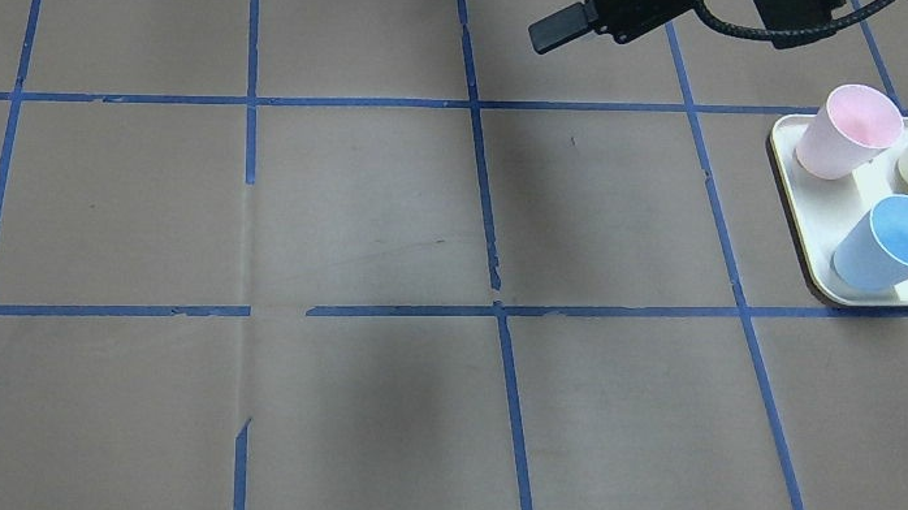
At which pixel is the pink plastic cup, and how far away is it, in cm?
(856, 124), 93.8 cm
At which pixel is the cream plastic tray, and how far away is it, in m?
(863, 237), 0.851 m
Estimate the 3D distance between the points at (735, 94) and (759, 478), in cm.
41.6
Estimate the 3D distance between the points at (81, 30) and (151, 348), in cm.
38.0
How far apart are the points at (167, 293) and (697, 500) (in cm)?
50.7
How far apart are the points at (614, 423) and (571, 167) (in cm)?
26.6
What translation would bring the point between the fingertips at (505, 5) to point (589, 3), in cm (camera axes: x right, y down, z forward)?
5.8, -0.5, 1.8
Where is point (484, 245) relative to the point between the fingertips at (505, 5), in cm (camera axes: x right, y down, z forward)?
4.7, 17.5, 33.2
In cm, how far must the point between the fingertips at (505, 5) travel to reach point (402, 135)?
39.3
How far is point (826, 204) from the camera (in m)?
0.939
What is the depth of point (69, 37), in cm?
99.7
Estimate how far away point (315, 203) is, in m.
0.910
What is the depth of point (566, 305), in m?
0.870
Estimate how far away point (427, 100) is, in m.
0.982
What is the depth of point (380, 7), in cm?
104.1
